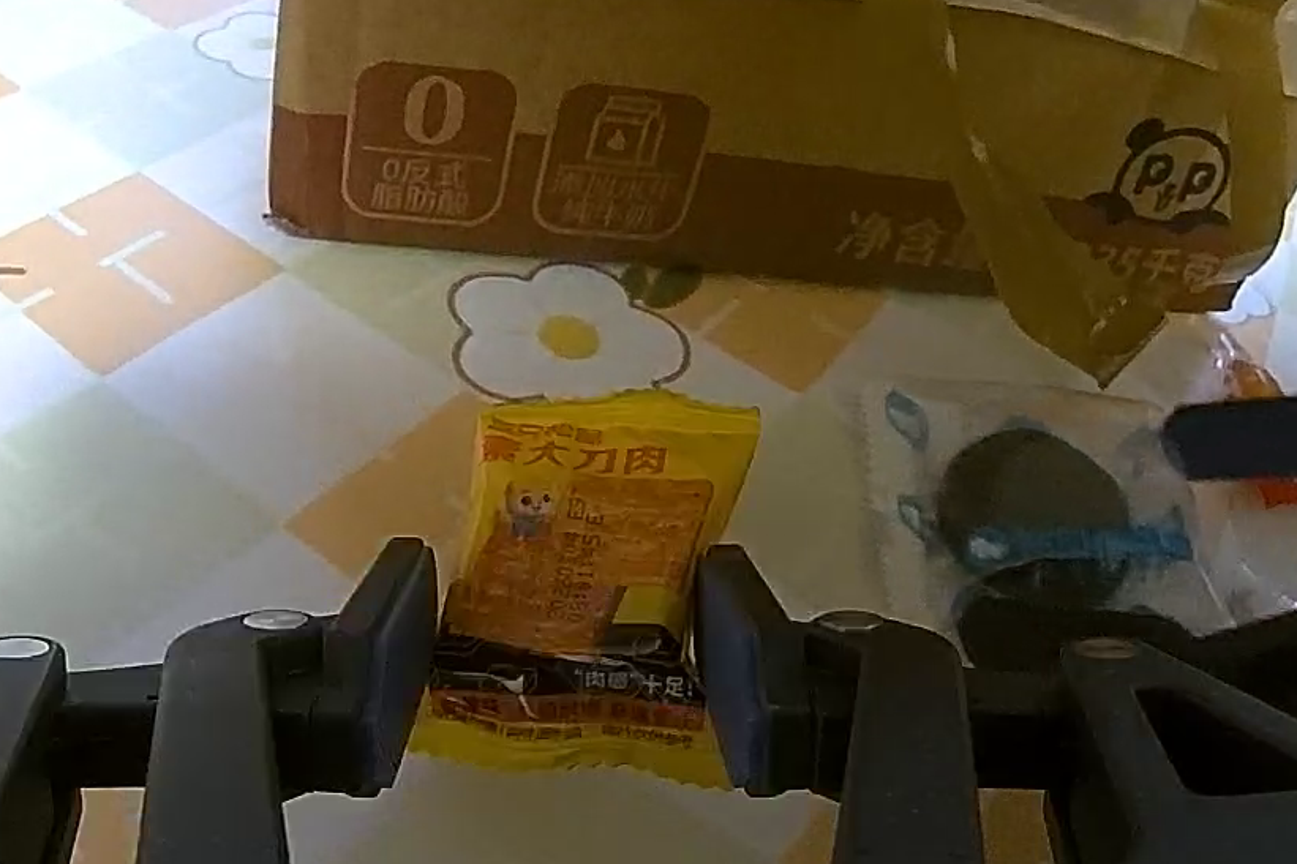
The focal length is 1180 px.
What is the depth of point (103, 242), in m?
0.268
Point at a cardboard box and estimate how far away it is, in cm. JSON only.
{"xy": [443, 108], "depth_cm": 25.8}
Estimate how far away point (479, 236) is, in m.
0.283
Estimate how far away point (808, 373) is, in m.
0.281
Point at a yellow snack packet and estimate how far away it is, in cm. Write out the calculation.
Position in the image: (558, 665)
Endpoints: (569, 767), (603, 399)
Size in the image = √((603 - 569)² + (767 - 399)²) = 370 px
Actual size ≈ 4.9 cm
Depth = focal length · actual size / size in the image = 1180 · 4.9 / 370 = 15.6 cm
